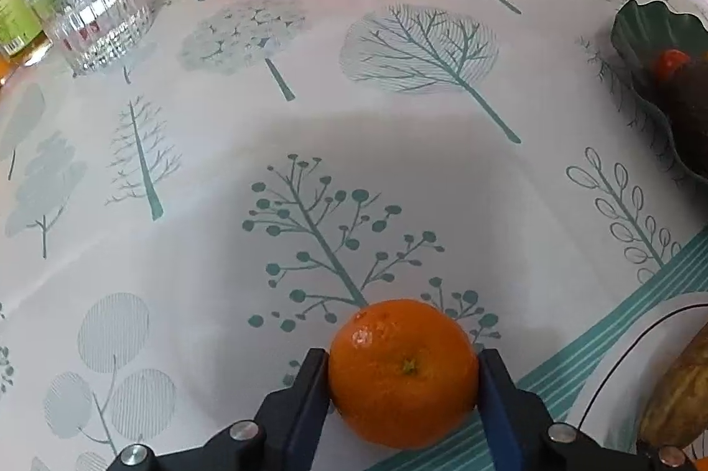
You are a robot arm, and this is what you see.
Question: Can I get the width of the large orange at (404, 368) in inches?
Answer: 1.7 inches

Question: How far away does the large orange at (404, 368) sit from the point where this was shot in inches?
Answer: 3.9 inches

